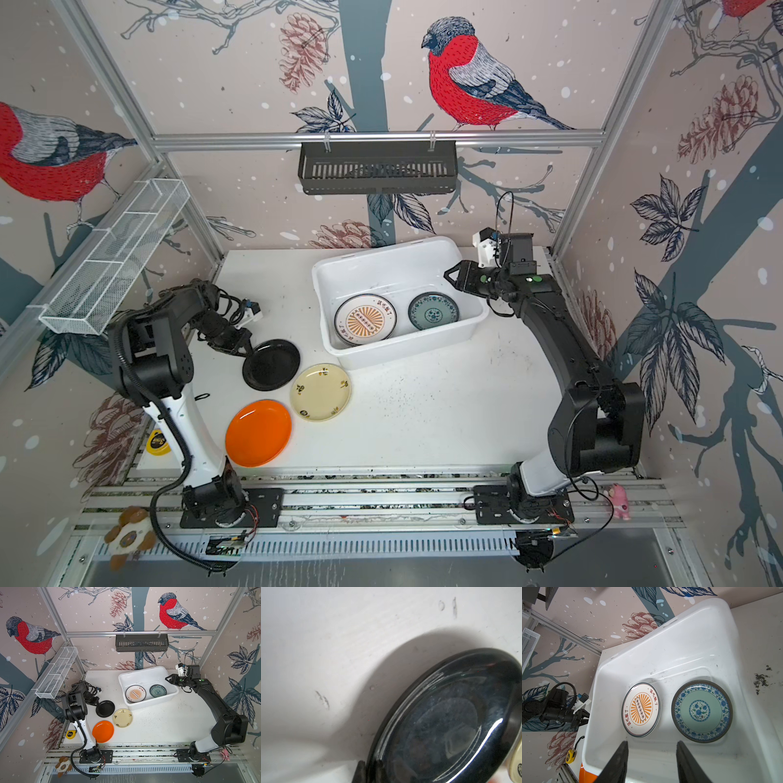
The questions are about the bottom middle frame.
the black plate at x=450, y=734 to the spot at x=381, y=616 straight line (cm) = 10.6
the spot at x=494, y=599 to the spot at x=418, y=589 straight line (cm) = 6.0
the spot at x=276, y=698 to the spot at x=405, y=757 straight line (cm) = 10.0
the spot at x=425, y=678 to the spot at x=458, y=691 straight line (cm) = 3.9
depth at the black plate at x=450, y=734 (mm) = 127
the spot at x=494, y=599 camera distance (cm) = 10.6
